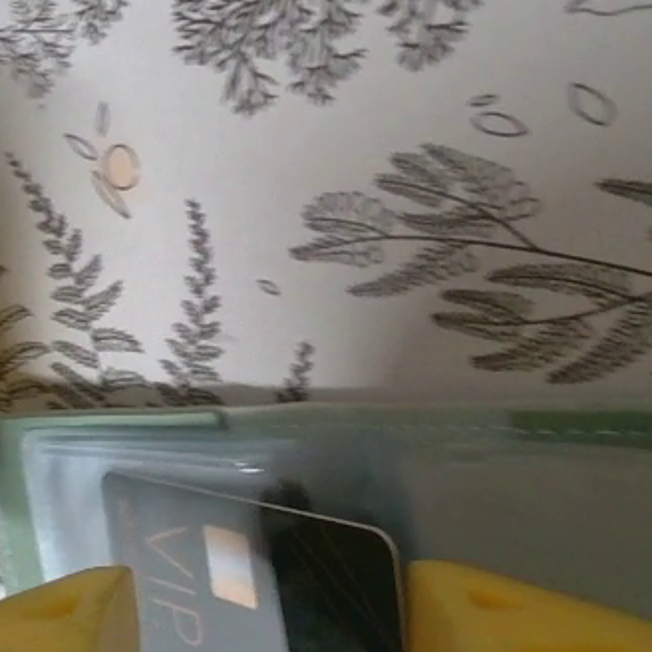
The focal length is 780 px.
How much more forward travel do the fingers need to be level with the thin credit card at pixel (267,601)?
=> 1.9 cm.
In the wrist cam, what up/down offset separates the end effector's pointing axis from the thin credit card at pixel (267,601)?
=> Down 2.0 cm.
